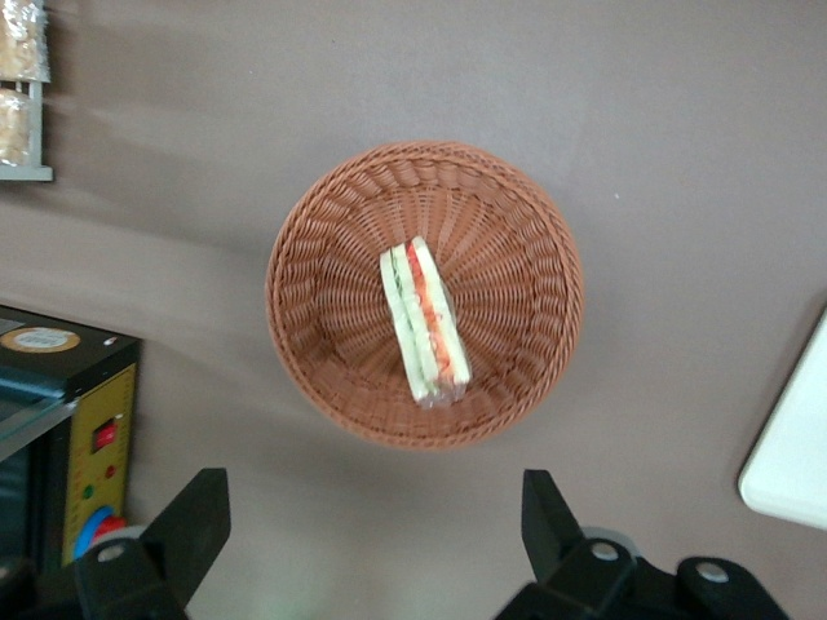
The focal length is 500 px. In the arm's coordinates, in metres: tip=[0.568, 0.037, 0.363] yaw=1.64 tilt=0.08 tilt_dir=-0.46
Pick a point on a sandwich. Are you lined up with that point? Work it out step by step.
Sandwich: pixel (425, 324)
Spot straight below the gripper: (414, 299)
Offset right in the picture ~ 0.010 m
Offset up in the picture ~ -0.019 m
Picture right, in the arm's axes = (cos(yaw), sin(yaw)) = (cos(1.64), sin(1.64)) = (-0.069, 0.998)
Picture up, in the arm's axes = (-sin(yaw), cos(yaw)) = (-0.998, -0.069)
Move = offset right * picture right + offset up * picture up = 0.010 * (-0.069, 0.998) + (-0.019) * (-0.998, -0.069) = (0.018, 0.011) m
Goal = tip + move = (0.568, 0.037) + (0.018, 0.011) = (0.586, 0.048) m
Distance to move = sqrt(0.018**2 + 0.011**2) = 0.021 m
Lined up (within 0.02 m)? 0.021 >= 0.02, so no
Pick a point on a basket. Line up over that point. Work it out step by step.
Basket: pixel (312, 220)
Spot straight below the gripper: (414, 299)
Offset right in the picture ~ -0.094 m
Offset up in the picture ~ 0.069 m
Picture right, in the arm's axes = (cos(yaw), sin(yaw)) = (cos(1.64), sin(1.64)) = (-0.069, 0.998)
Picture up, in the arm's axes = (-sin(yaw), cos(yaw)) = (-0.998, -0.069)
Move = offset right * picture right + offset up * picture up = -0.094 * (-0.069, 0.998) + 0.069 * (-0.998, -0.069) = (-0.062, -0.099) m
Goal = tip + move = (0.568, 0.037) + (-0.062, -0.099) = (0.506, -0.062) m
Distance to move = sqrt((-0.062)**2 + (-0.099)**2) = 0.117 m
Lined up to begin with (within 0.02 m)? 0.117 >= 0.02, so no
